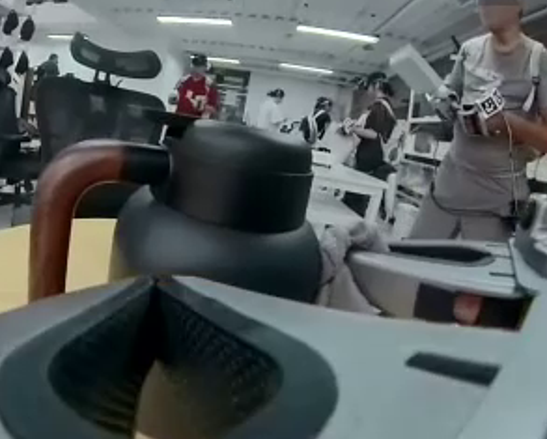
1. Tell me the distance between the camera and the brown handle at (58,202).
Roughly 0.11 m.
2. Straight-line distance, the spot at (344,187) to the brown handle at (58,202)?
Roughly 1.44 m.
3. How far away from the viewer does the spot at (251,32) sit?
Roughly 4.24 m.
